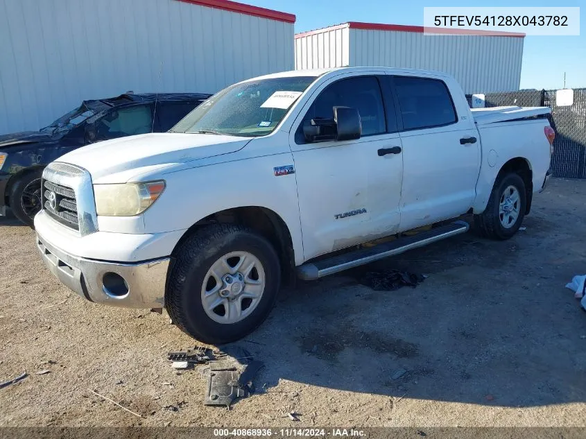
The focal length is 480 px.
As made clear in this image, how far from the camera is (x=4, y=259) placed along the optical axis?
18.4 ft

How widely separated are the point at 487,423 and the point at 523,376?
611mm

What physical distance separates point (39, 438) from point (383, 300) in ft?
9.27

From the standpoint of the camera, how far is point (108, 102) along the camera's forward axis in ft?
24.2

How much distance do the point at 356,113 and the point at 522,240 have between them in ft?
11.4

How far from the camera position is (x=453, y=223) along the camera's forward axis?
208 inches

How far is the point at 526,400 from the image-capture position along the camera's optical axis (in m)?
2.89

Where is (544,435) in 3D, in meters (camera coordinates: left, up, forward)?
(-1.36, -1.17, 2.59)

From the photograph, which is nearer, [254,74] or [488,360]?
[488,360]

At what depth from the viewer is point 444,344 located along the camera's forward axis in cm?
355

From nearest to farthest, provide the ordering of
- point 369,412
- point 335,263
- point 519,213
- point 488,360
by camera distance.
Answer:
point 369,412
point 488,360
point 335,263
point 519,213

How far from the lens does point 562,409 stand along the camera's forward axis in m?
2.79

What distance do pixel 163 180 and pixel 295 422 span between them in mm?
1690

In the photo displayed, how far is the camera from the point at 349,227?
13.4 ft

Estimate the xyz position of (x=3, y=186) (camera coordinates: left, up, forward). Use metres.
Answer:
(3.97, 0.45, 6.52)

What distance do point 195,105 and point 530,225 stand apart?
5.40 meters

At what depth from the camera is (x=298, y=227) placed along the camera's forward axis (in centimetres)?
375

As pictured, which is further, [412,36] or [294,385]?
[412,36]

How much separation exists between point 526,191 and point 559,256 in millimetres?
1073

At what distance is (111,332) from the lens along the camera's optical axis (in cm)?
383

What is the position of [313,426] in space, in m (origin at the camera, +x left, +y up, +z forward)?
(-0.11, -1.17, 2.70)

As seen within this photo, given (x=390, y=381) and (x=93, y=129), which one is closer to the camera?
(x=390, y=381)

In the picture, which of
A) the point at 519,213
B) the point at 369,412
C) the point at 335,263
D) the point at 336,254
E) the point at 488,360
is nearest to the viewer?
the point at 369,412
